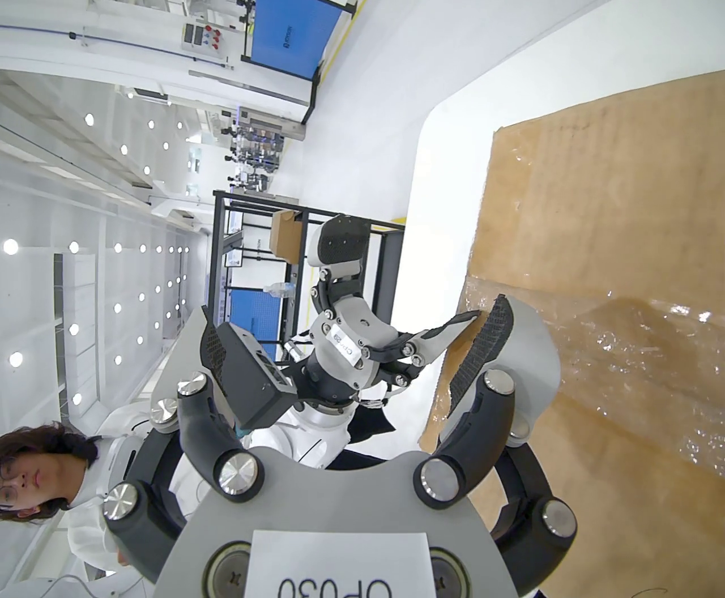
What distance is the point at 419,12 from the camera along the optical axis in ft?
5.203

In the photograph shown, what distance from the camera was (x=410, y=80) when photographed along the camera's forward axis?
1.667 metres

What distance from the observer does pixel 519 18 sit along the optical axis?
953 millimetres

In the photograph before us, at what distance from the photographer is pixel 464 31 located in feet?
4.057

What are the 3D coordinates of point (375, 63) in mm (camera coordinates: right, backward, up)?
(218, -2157, 1851)

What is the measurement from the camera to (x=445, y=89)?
1.354m

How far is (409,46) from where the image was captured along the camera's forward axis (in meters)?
1.694

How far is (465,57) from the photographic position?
1.230 metres

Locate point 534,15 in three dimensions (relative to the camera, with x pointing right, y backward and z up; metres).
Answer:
(0.703, -0.893, 1.019)

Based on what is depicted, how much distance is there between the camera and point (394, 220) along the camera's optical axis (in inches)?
69.40

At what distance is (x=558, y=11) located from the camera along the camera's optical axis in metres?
0.798
